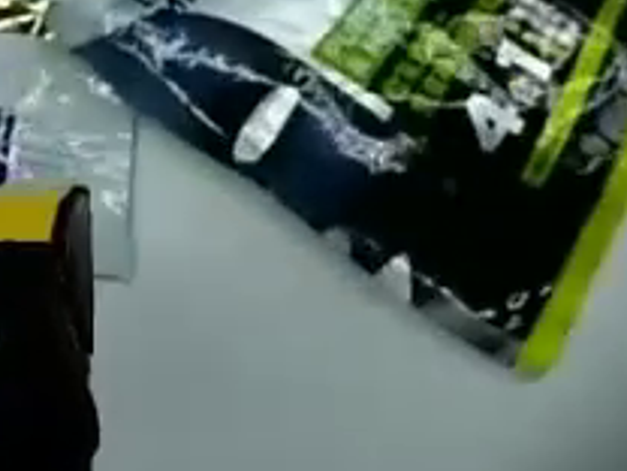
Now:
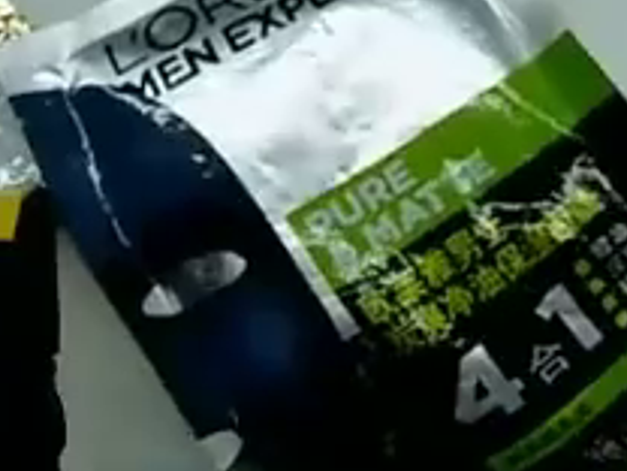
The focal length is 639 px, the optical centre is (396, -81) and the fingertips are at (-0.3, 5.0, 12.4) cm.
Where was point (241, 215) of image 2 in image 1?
[279, 63]
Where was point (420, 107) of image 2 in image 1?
out of view
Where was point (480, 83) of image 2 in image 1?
out of view
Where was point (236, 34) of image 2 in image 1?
out of view
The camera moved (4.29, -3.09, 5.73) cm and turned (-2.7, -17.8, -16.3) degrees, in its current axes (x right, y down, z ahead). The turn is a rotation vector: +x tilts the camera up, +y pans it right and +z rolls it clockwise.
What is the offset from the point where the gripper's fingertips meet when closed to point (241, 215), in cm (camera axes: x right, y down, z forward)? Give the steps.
In image 1: (279, 63)
Lens distortion: large, but it mostly cancels out here
Without the rotation = (279, 63) rotated by (2.7, 17.8, 16.3) degrees = (446, 20)
Shift in x = 446 - 241 = 205 px
Pixels from centre = 446 - 396 = 50 px
Depth = (focal length * move right - pixels from centre * move ahead) / shift = (639 * 4.29 - 50 * 5.73) / 205 = (2741.31 - 286.5) / 205 = 2454.81 / 205 = 12.0 cm
Right of the camera: about -3.2 cm
Down from the camera: about 6.2 cm
From the fingertips = (right, down, depth) - fingertips = (-3.2, 6.2, 12.0) - (-0.3, 5.0, 12.4) = (-2.9, 1.2, -0.4) cm
Between the fingers? maybe
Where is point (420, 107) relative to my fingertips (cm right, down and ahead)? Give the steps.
In image 1: out of view, so can't triangulate
Estimated depth: about 13.1 cm
Right of the camera = (x - centre x) * depth / focal length = (420 - 396) * 13.1 / 639 = 0.5 cm
Down from the camera = (y - centre y) * depth / focal length = (107 - (-81)) * 13.1 / 639 = 3.9 cm
From the fingertips = (right, down, depth) - fingertips = (0.5, 3.9, 13.1) - (-0.3, 5.0, 12.4) = (0.8, -1.1, 0.7) cm
Between the fingers? maybe
